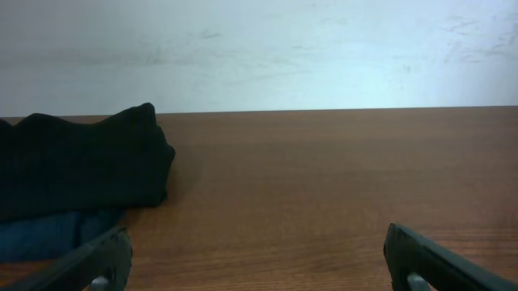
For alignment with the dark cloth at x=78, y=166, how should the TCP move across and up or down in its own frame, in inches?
9.3 inches to the left and 4.0 inches down
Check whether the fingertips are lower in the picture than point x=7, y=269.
no
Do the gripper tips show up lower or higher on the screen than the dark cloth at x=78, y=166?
lower
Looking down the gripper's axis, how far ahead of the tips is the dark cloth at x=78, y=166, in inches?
8.7 inches
